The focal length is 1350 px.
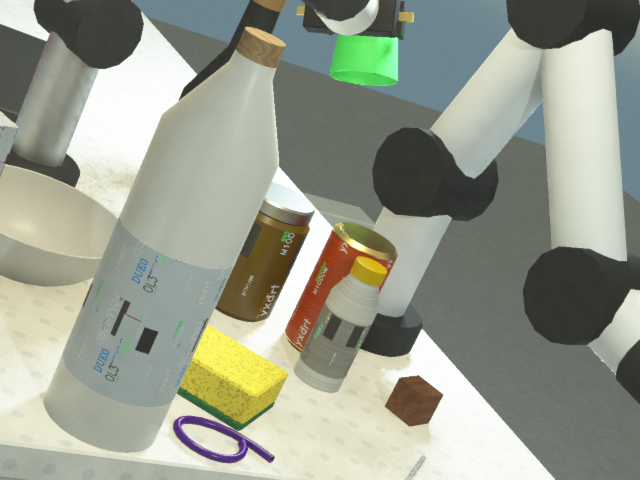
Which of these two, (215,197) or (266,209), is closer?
(215,197)

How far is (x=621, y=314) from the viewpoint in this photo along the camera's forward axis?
3.792ft

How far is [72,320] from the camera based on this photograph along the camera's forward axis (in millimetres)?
1125

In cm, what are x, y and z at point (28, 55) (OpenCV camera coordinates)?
(-37.3, -23.6, 172.4)

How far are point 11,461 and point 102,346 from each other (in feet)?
0.33

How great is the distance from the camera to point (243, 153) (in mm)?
895

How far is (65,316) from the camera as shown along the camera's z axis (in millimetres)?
1126

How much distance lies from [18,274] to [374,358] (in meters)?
0.38

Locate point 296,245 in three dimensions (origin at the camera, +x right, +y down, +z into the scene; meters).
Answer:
(-0.022, 0.005, 1.256)

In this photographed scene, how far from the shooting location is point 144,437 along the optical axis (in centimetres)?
97.4

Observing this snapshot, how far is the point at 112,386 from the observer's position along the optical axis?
943mm

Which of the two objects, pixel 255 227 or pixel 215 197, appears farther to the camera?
pixel 255 227

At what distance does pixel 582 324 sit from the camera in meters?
1.16

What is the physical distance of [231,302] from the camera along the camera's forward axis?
1.26 metres

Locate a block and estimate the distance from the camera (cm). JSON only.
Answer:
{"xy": [414, 400], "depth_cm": 121.7}

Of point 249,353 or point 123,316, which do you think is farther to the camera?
point 249,353

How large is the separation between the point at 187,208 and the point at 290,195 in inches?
14.98

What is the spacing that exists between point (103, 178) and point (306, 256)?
9.53 inches
